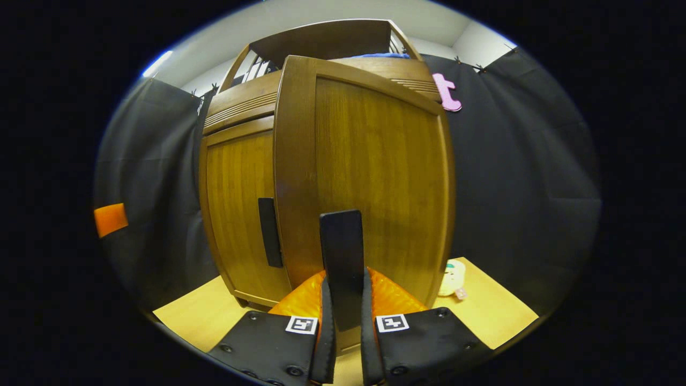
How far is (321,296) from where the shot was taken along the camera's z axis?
9.7 centimetres

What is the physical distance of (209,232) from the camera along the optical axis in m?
0.318

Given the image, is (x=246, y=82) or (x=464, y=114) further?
(x=464, y=114)

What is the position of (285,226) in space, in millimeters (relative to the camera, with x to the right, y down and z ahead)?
(-50, 29, 140)

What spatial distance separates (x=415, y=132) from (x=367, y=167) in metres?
0.104

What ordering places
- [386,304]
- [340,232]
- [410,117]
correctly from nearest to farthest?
[386,304] < [340,232] < [410,117]

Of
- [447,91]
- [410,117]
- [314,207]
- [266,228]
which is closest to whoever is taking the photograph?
[314,207]

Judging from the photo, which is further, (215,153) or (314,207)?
(215,153)

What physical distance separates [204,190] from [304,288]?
0.371m

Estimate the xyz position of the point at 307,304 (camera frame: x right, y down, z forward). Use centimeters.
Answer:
(-2.3, 7.6, 8.6)

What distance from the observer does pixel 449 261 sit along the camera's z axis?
0.552 metres

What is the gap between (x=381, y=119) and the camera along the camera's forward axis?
184 millimetres

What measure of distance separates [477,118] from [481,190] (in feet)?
1.366

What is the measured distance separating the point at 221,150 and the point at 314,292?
0.368 metres

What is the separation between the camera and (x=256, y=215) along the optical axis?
30.2cm

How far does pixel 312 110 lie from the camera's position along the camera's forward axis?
0.147m

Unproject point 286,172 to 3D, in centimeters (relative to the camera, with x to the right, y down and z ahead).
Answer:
(-4.9, -2.4, 13.9)

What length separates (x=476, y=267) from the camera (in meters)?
0.543

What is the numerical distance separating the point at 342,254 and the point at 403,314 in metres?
0.067

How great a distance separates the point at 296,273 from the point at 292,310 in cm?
6.5

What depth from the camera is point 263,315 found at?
0.064m

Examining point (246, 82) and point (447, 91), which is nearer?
point (246, 82)

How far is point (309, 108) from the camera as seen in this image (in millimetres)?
145
